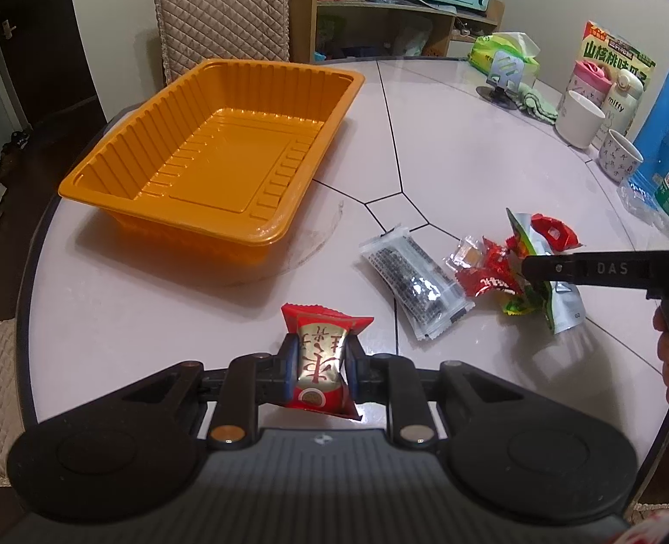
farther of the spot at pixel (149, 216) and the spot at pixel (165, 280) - the spot at pixel (165, 280)
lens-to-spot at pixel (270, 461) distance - 2.1 inches
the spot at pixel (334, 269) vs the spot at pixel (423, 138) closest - the spot at pixel (334, 269)
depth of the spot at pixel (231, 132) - 13.6 inches
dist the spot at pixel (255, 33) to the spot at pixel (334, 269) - 38.9 inches
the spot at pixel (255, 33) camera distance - 32.2 inches
